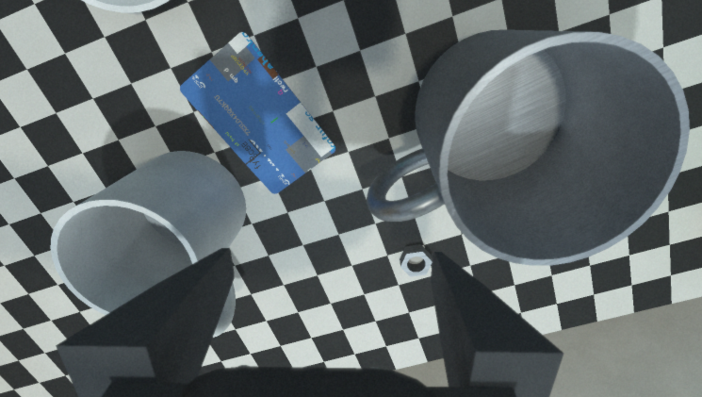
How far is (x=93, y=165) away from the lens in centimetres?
26.2

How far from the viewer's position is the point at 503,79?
0.221 meters

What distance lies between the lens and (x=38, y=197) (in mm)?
274

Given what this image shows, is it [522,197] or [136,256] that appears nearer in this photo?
[522,197]

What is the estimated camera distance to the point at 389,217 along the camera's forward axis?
0.577ft

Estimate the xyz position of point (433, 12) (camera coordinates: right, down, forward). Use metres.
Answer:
(0.046, -0.102, 0.213)

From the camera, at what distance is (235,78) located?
23.3 cm

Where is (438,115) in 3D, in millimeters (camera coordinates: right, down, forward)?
(37, -35, 163)

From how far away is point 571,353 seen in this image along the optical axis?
2.082ft

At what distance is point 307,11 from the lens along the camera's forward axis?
0.217 metres

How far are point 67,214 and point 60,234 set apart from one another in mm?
14

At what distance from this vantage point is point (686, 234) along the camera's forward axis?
0.258 metres

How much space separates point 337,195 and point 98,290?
14.5 centimetres

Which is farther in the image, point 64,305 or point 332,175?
point 64,305

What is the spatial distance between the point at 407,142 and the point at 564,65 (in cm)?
9.5

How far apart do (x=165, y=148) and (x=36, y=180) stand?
9.4 cm

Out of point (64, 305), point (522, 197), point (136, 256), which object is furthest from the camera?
point (64, 305)
